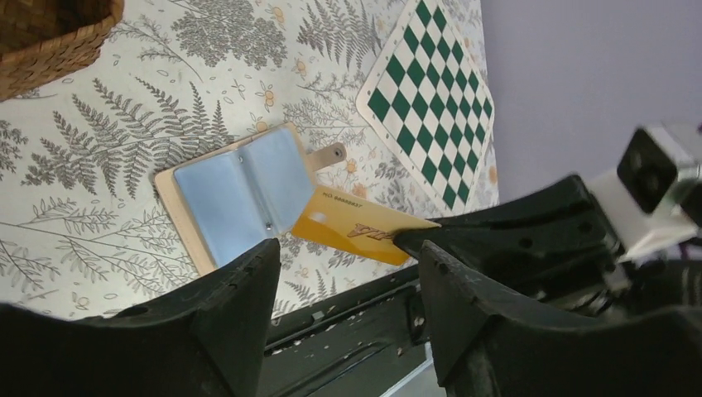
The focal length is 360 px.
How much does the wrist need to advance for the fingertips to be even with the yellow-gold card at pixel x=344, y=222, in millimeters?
Looks like 54 millimeters.
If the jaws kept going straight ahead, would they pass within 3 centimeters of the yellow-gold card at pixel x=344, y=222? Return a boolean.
False
